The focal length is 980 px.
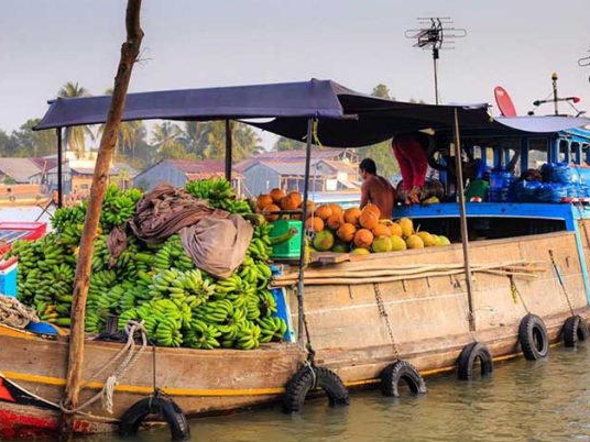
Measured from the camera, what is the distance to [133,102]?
9.21 meters

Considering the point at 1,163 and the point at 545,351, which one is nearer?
the point at 545,351

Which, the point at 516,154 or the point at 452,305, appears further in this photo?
the point at 516,154

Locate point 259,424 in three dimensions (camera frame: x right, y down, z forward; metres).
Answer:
(-0.29, 1.67, 8.05)

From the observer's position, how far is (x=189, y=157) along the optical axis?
70.7 m

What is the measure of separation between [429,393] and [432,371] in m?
0.35

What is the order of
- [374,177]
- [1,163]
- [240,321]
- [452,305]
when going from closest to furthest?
[240,321], [452,305], [374,177], [1,163]

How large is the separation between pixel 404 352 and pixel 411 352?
94 millimetres

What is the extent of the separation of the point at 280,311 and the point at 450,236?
5.91m

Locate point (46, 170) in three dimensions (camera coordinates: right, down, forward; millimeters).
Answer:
(-17908, -3614, 71205)

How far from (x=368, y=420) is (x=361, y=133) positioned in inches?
196

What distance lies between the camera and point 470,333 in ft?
33.9

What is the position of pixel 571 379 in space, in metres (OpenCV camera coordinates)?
(2.96, 1.70, 10.48)

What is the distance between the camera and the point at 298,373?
827cm

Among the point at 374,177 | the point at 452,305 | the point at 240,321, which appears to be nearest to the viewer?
the point at 240,321

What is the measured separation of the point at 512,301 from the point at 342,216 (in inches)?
97.5

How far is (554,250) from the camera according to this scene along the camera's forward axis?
12.2m

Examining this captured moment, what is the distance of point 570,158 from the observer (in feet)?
46.8

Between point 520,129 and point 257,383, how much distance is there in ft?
18.1

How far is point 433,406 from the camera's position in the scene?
356 inches

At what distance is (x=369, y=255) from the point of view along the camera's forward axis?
30.3 feet

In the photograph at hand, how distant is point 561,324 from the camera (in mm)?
12136

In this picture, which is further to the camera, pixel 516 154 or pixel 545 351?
pixel 516 154
